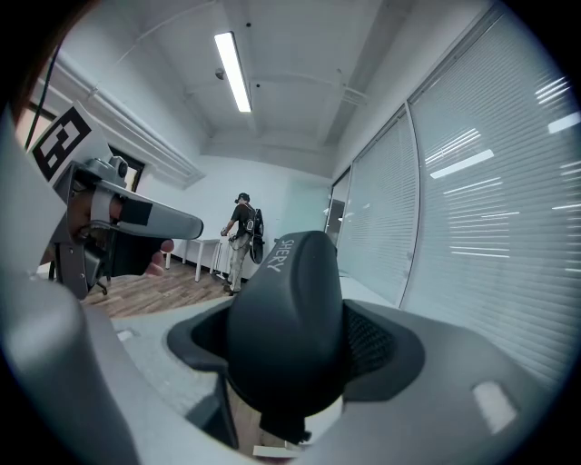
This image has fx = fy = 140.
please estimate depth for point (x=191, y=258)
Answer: Roughly 2648 mm
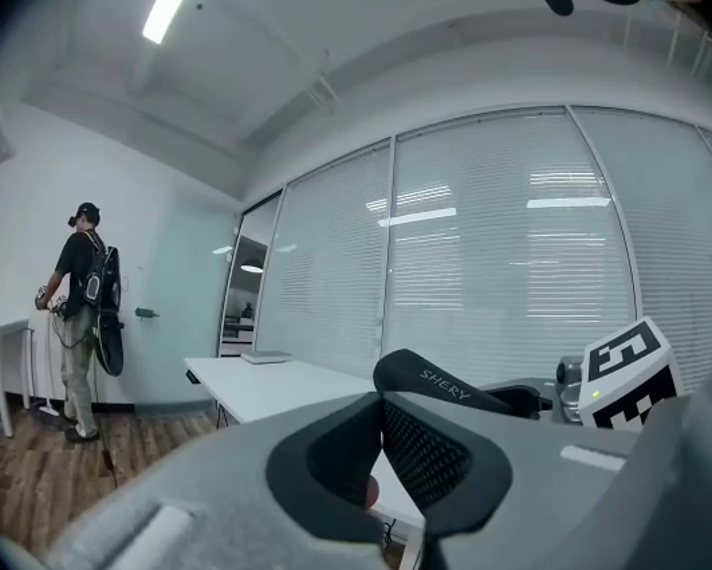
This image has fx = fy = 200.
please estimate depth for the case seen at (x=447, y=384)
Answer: Roughly 168 mm
